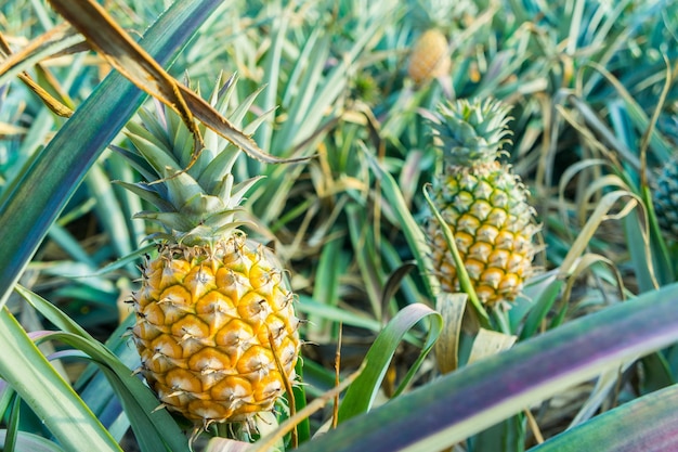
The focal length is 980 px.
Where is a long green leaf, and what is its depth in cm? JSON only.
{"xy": [383, 358], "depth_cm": 72.6}
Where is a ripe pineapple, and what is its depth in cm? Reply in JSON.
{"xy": [208, 281], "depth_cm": 69.9}
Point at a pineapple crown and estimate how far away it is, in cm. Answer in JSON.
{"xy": [190, 171], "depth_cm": 72.1}
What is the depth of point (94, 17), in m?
0.548
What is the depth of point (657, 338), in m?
0.536
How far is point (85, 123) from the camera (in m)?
0.645
